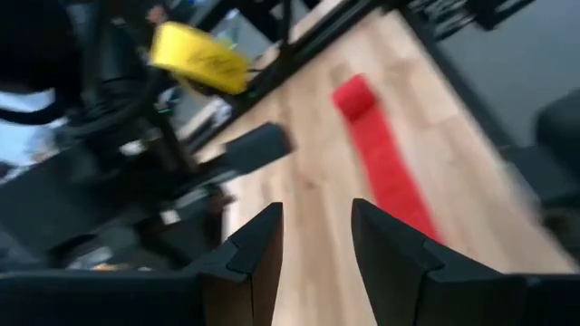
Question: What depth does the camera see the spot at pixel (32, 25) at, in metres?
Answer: roughly 0.125m

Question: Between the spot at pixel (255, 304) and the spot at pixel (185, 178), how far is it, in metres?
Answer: roughly 0.131m

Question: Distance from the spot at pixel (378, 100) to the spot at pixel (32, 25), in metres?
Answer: roughly 0.367m

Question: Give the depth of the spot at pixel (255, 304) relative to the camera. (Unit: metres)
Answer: roughly 0.060m

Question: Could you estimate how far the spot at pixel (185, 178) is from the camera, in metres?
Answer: roughly 0.176m

